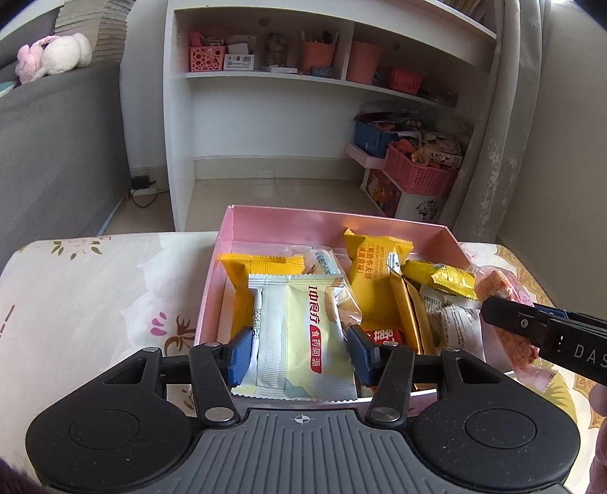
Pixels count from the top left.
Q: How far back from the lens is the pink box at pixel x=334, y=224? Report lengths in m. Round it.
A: About 0.30 metres.
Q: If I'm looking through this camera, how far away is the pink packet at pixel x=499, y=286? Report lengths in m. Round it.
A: Estimated at 0.16 metres.
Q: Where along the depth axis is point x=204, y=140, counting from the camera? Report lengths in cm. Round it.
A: Roughly 97 centimetres.
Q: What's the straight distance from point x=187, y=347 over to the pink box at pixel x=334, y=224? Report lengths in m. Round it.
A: Just about 0.19 metres.
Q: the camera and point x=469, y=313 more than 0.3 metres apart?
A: no
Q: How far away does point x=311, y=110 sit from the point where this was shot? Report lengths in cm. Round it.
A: 98 centimetres from the camera.
